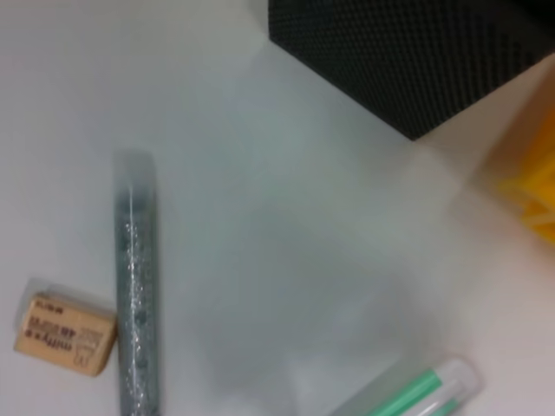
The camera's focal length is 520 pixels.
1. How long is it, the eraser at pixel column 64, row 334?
Roughly 3.4cm.
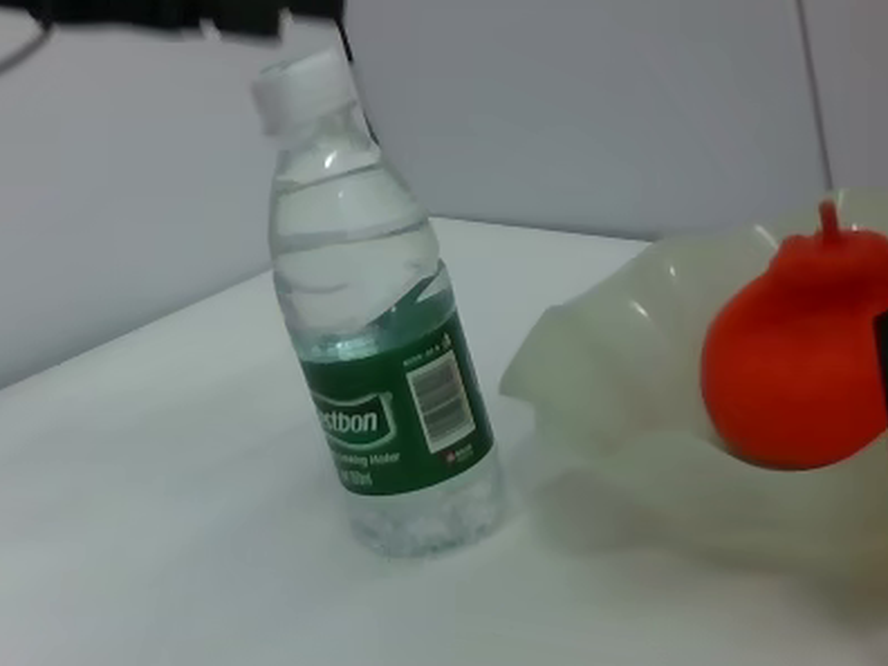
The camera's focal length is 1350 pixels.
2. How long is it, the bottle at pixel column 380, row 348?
Roughly 17.7cm.
